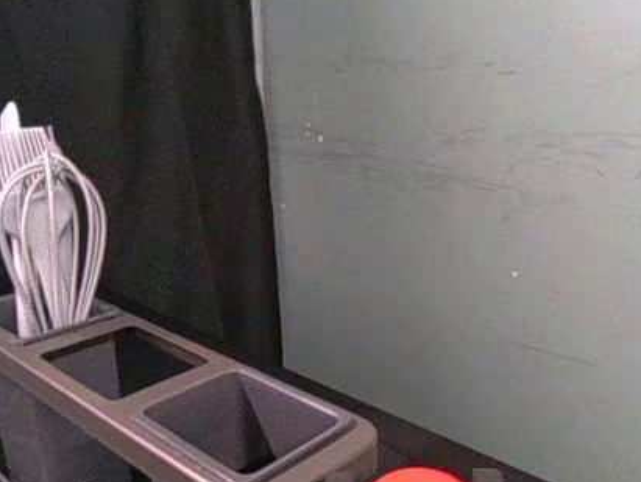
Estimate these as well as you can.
[INFO] closest to lens, the surface at x=353, y=407 or the surface at x=389, y=136: surface at x=353, y=407
[INFO] the surface at x=295, y=83 vs the surface at x=56, y=311 closest: surface at x=56, y=311
[INFO] measured distance the surface at x=389, y=136 to the surface at x=56, y=311 (inches): 23
[INFO] d(the surface at x=99, y=460, the surface at x=353, y=407) (inches): 10
[INFO] depth order the surface at x=367, y=133 vs the surface at x=621, y=164 - farther: surface at x=367, y=133
[INFO] estimated depth of the surface at x=99, y=460 (inches): 13
